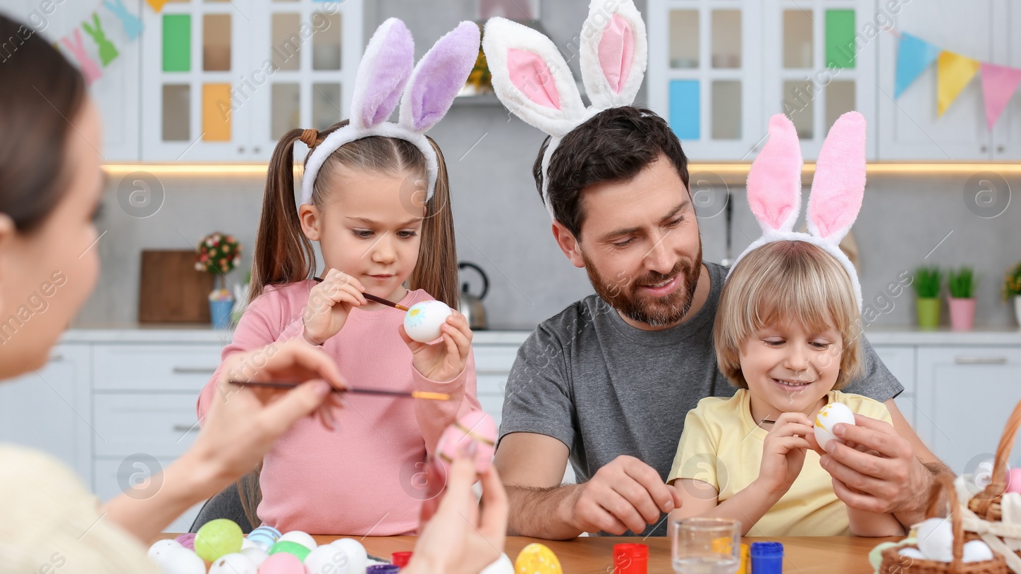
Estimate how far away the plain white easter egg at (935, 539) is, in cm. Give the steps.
Edge pixels: (935, 518), (935, 560)
Real size: about 3.9 cm
Size in pixels = 560 - 518 = 42 px
Focal length: about 1030 px
Depth = focal length * real size / size in pixels = 1030 * 3.9 / 42 = 95.6 cm
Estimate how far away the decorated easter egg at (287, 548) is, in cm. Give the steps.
Edge pixels: (272, 546), (309, 553)
Real size: about 4.0 cm
Size in pixels = sqrt((309 - 272)^2 + (553 - 546)^2) = 38 px
Depth = focal length * real size / size in pixels = 1030 * 4.0 / 38 = 108.4 cm
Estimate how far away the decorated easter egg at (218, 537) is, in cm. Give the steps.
Edge pixels: (194, 540), (242, 540)
Real size: about 5.2 cm
Size in pixels = 242 - 194 = 48 px
Depth = focal length * real size / size in pixels = 1030 * 5.2 / 48 = 111.6 cm
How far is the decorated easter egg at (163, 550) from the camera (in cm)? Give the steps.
Edge pixels: (149, 556), (176, 540)
Real size: about 3.4 cm
Size in pixels = sqrt((176 - 149)^2 + (556 - 540)^2) = 31 px
Depth = focal length * real size / size in pixels = 1030 * 3.4 / 31 = 113.0 cm
